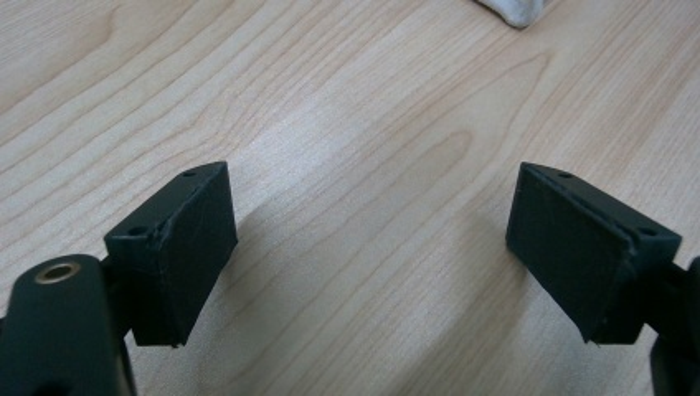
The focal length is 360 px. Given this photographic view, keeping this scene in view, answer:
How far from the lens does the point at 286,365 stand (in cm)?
9.7

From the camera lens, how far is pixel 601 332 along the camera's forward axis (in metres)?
0.071

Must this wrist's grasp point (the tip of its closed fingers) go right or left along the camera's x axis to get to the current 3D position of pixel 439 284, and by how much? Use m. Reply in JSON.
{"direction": "right", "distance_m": 0.022}

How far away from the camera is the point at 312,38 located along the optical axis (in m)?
0.142

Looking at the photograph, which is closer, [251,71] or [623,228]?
[623,228]

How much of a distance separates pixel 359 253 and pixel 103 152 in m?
0.093

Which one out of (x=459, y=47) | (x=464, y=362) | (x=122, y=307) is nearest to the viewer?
(x=122, y=307)

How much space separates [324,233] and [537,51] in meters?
0.112

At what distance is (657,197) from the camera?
119 millimetres

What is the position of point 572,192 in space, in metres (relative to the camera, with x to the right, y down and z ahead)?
(0.049, -0.001, 0.078)

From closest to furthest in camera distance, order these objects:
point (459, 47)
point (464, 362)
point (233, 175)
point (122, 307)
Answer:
point (122, 307) < point (464, 362) < point (233, 175) < point (459, 47)

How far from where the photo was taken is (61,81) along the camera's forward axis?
0.132 metres

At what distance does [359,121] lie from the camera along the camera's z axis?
128 mm

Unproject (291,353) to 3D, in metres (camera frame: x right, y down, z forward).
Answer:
(-0.016, 0.043, 0.098)

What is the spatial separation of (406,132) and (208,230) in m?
0.075

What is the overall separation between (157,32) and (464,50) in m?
0.123

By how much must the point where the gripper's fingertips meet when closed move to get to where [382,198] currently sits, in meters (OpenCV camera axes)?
(0.006, 0.005, 0.009)

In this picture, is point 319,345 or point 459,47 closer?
point 319,345

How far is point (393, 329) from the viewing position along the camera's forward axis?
0.102 m

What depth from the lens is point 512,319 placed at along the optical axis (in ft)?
0.339

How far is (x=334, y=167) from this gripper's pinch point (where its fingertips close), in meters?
0.017

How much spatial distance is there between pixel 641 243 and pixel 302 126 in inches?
3.90

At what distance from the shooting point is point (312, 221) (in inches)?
4.45

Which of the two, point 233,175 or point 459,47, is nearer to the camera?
point 233,175

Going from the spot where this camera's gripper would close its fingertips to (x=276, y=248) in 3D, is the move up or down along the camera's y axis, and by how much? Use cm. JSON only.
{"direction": "down", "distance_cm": 2.0}

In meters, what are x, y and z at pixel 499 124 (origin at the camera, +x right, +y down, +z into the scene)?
(0.054, -0.027, 0.128)

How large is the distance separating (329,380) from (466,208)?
6.6cm
